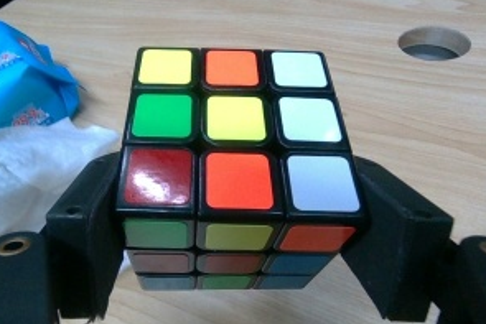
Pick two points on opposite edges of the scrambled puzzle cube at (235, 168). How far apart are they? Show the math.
Physical size ≈ 4.8 cm
Endpoints: (121, 168), (353, 168)
Size in the image = 353 - 121 = 232 px
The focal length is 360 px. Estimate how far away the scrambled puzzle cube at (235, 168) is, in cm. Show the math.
Distance = focal length · physical size / size in the image = 360 · 4.8 / 232 = 7.4 cm
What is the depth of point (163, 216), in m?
0.068
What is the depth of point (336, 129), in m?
0.079
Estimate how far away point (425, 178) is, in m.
0.205
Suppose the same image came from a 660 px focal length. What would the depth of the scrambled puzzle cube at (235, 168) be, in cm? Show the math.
Distance = focal length · physical size / size in the image = 660 · 4.8 / 232 = 13.7 cm
